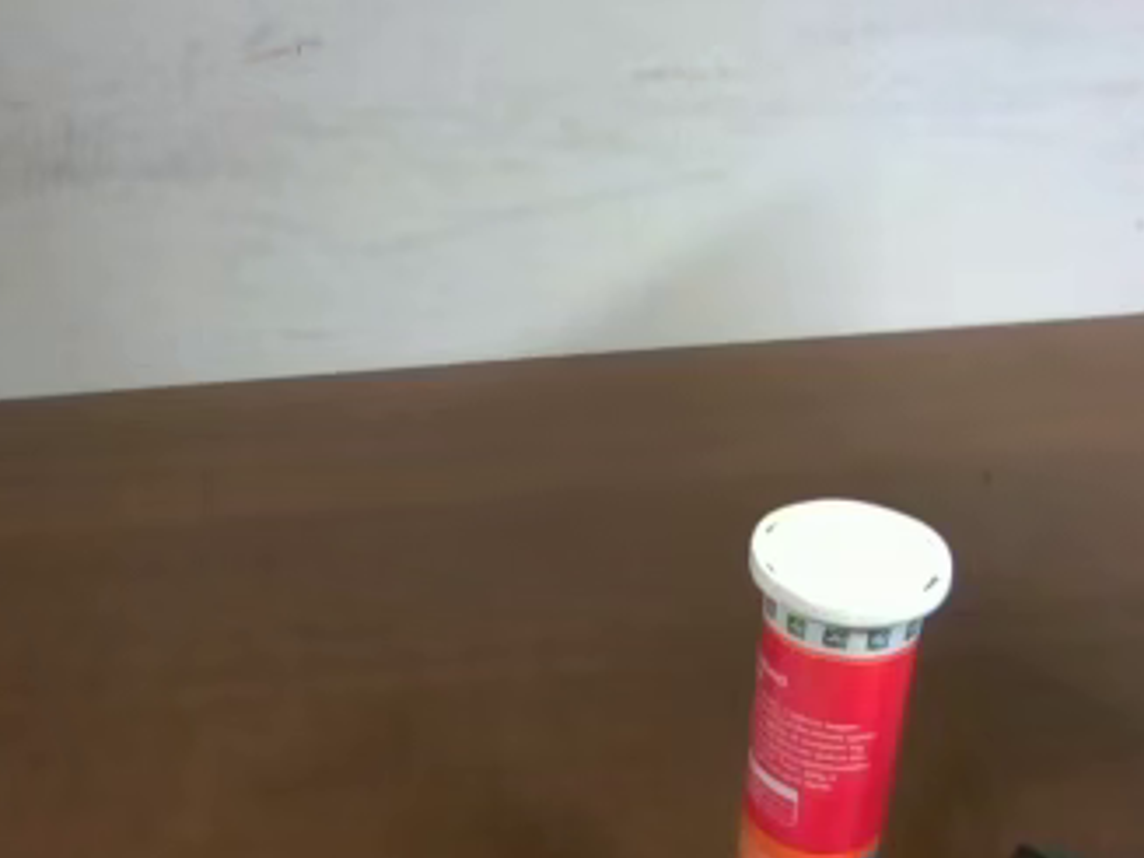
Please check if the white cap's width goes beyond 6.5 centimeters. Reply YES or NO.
NO.

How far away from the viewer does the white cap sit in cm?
20.0 centimeters.

